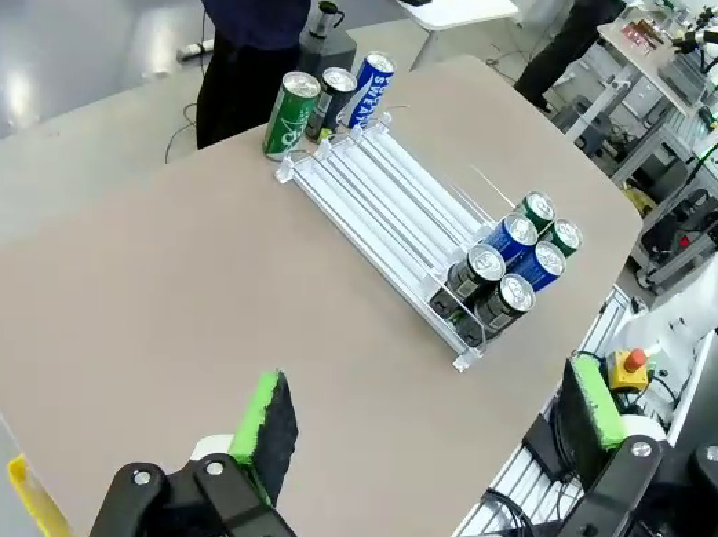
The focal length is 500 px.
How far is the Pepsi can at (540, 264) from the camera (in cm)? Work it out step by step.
Real size: about 5.4 cm
Edges: (525, 252), (557, 278)
Apparent size = sqrt((557 - 525)^2 + (278 - 252)^2) = 41 px
Distance from the camera = focal length * real size / apparent size = 500 * 5.4 / 41 = 65.9 cm
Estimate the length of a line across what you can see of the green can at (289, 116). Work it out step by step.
Real size: about 5.0 cm
Edges: (272, 110), (306, 122)
Apparent size = sqrt((306 - 272)^2 + (122 - 110)^2) = 36 px
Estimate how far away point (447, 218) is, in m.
0.788
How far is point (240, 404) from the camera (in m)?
0.503
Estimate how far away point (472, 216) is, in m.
0.815
